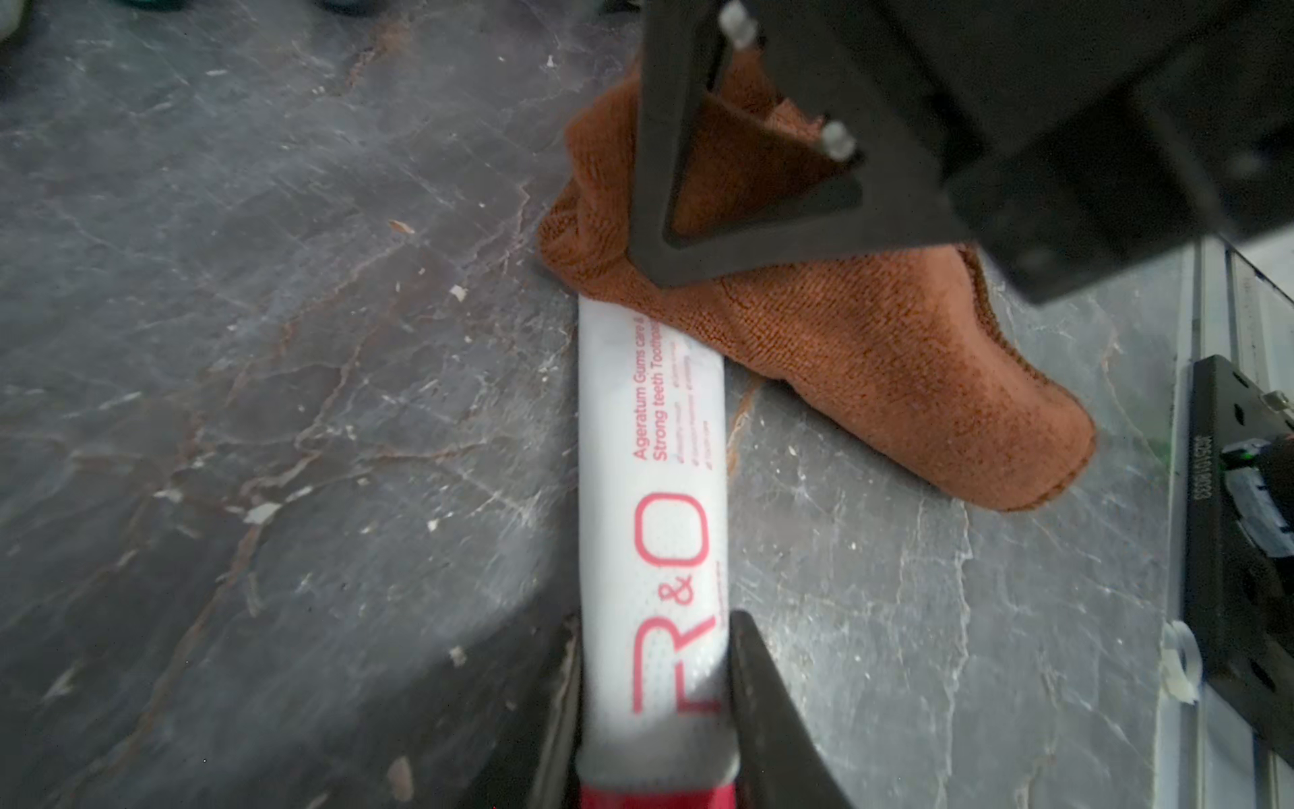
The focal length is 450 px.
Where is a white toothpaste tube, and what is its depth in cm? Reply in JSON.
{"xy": [658, 748], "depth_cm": 7.4}
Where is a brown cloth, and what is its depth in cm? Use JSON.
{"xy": [878, 332], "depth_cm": 11.2}
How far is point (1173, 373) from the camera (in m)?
0.25
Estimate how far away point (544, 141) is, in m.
0.16
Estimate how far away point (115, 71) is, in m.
0.12
